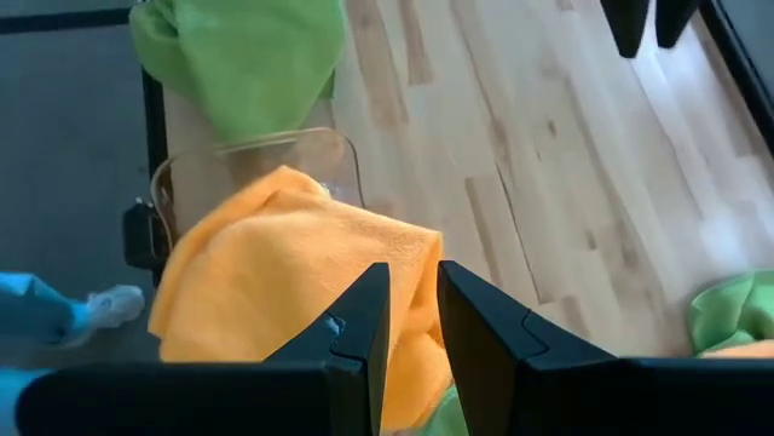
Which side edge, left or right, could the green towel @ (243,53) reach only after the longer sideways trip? Right
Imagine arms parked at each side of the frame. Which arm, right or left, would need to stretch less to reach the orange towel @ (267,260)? Left
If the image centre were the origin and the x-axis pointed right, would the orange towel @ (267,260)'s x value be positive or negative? Negative
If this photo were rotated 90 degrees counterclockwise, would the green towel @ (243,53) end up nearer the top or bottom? Bottom
